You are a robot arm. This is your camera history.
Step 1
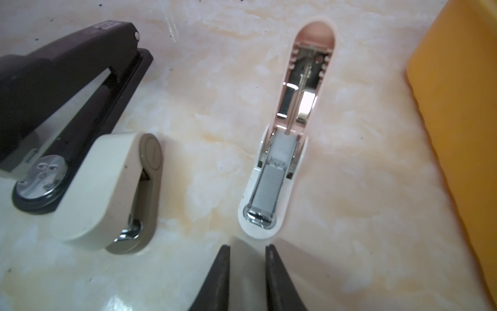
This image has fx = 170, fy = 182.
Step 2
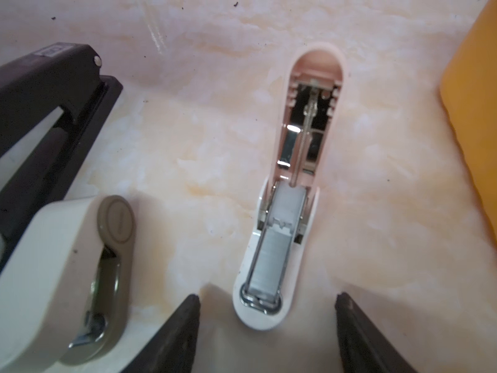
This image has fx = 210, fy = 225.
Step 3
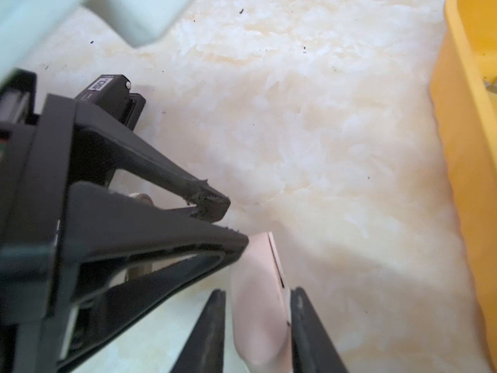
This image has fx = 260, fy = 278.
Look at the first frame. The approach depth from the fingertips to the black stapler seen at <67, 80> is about 6 centimeters.
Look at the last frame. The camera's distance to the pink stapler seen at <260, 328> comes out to 10 centimeters.
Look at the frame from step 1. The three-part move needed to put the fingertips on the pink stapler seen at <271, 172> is 2 centimeters to the right, 3 centimeters up and 3 centimeters forward.
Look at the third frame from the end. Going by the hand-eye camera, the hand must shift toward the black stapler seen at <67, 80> up.
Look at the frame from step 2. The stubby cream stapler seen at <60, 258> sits 8 centimeters from the gripper's fingertips.
